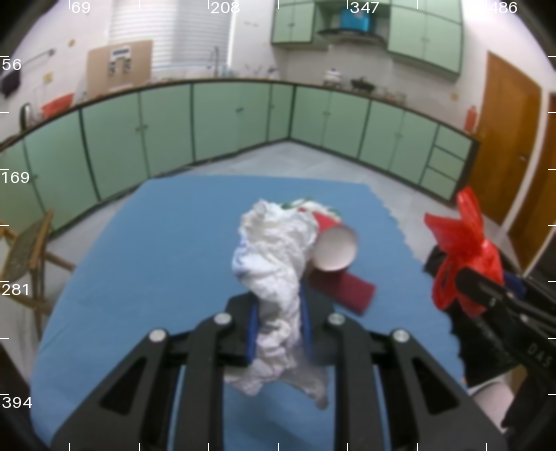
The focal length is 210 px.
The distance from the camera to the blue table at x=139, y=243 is 0.28 m.
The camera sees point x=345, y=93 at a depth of 1.89 m.
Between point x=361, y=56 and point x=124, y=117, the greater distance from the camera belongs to point x=361, y=56.
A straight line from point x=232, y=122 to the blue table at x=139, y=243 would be 1.83 m long.
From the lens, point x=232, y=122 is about 1.79 m away.
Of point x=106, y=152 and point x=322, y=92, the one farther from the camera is point x=322, y=92.
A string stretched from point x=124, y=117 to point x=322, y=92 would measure 2.00 m.
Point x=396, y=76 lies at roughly 1.80 m from the camera.
